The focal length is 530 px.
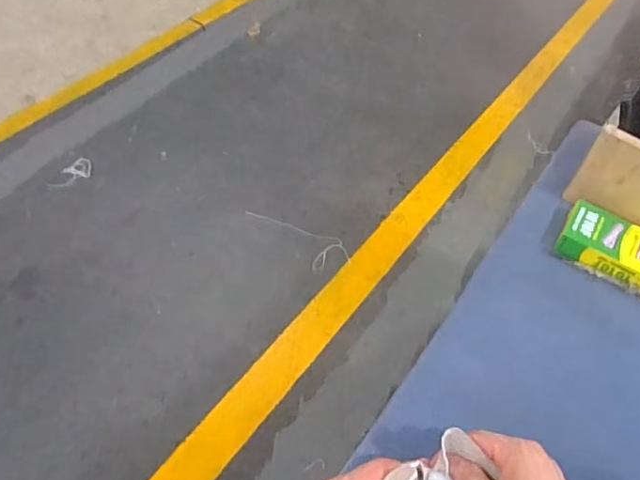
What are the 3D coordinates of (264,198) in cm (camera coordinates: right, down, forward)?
(-17.8, -13.9, 172.7)

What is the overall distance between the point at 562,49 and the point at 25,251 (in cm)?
223.4

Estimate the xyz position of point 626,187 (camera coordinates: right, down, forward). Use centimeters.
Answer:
(39.0, -6.9, 66.8)

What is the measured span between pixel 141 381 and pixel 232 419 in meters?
0.25

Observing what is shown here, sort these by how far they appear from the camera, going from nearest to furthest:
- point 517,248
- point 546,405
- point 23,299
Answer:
point 546,405 < point 517,248 < point 23,299

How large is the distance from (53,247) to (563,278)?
143.8 centimetres

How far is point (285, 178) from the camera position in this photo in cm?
179.4

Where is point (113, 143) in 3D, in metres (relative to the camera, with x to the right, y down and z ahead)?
(-0.697, -0.333, 1.805)

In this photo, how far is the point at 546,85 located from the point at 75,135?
1776mm

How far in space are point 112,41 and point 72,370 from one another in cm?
140.8

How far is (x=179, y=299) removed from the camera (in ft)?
4.92

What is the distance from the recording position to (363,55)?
2.19 meters

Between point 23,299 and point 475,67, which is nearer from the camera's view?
point 23,299

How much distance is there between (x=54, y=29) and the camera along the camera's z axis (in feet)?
7.18

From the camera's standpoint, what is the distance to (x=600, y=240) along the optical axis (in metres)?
0.66

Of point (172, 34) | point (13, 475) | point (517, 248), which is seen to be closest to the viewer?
point (517, 248)

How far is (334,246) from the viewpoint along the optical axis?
63.74 inches

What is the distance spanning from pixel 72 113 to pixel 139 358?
3.213 ft

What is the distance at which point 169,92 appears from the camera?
6.449ft

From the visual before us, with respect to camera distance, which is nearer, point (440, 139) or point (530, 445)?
point (530, 445)

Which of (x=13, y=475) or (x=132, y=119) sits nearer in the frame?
(x=13, y=475)

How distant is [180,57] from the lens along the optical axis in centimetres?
209.4

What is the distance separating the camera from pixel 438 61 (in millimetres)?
2328
